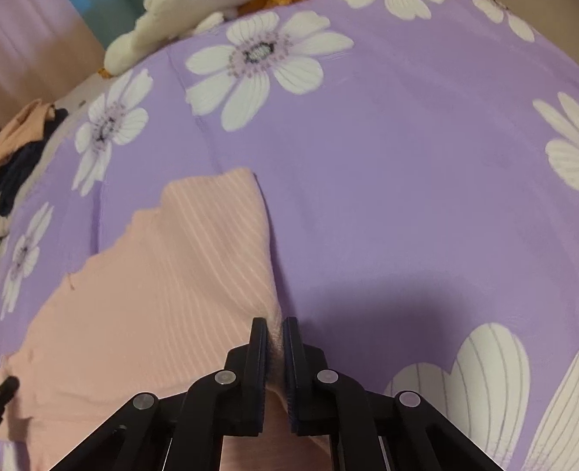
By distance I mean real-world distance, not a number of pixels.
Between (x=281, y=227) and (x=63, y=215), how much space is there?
40.7 cm

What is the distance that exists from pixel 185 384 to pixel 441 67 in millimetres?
368

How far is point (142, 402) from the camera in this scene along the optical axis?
60 mm

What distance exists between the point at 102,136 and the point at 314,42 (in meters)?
0.381

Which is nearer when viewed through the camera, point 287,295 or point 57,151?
point 287,295

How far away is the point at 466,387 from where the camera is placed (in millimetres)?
93

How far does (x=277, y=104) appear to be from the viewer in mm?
244

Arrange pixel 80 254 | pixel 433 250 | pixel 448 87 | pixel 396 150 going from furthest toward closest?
pixel 80 254 → pixel 448 87 → pixel 396 150 → pixel 433 250

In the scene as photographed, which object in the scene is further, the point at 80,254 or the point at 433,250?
the point at 80,254

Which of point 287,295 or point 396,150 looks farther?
point 396,150

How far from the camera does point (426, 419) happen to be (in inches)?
2.19

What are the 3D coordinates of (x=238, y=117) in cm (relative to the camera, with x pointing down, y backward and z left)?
(-12.5, -25.9, 5.2)

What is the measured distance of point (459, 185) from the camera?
149mm

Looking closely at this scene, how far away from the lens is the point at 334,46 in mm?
266

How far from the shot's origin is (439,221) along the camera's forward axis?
0.143 m

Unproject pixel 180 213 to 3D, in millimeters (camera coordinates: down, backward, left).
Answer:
(-17, -183, 79)

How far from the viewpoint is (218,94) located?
0.290m

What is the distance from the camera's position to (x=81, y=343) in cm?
17.0

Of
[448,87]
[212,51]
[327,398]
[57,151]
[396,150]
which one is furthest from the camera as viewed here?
[57,151]

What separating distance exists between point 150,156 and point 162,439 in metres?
0.307

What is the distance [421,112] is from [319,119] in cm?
8.9

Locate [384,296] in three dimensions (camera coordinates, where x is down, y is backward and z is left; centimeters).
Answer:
(3.1, -13.2, -5.0)

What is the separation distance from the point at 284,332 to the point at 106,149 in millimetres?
421
